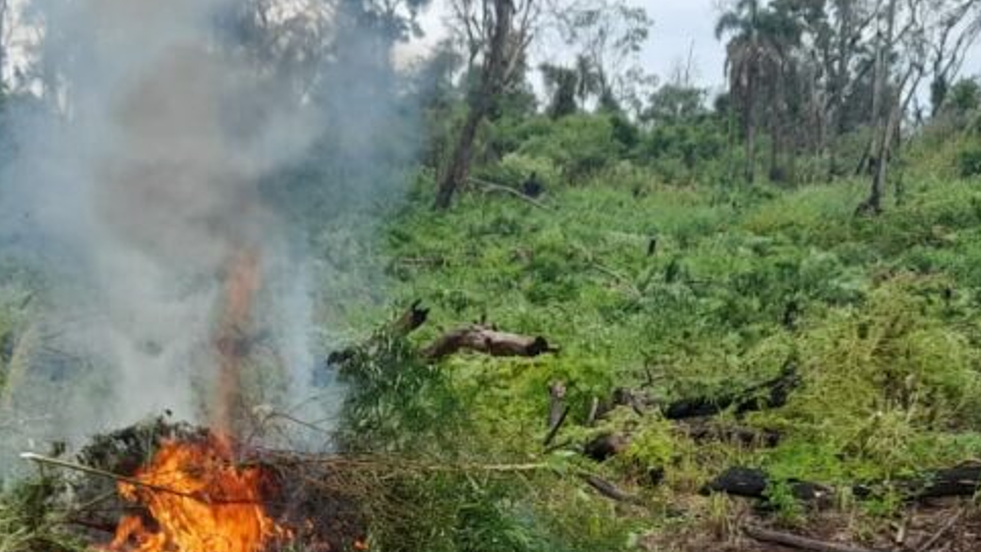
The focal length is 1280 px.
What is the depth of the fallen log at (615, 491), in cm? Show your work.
Edges: (580, 474), (634, 504)
Real size ~ 35.7 cm
Apparent size = sqrt((634 - 580)**2 + (504 - 474)**2) = 62 px
Distance from the camera = focal length * real size / apparent size = 1280 * 35.7 / 62 = 737.0 cm
